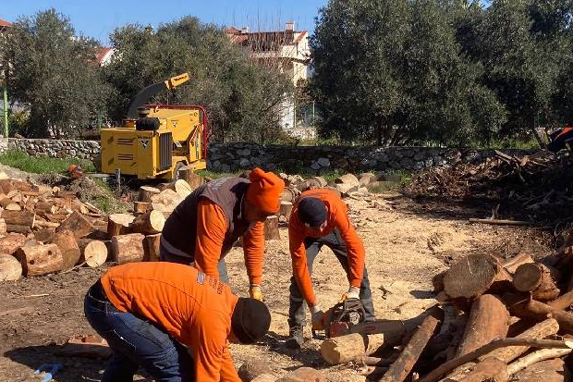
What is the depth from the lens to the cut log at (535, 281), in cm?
498.4
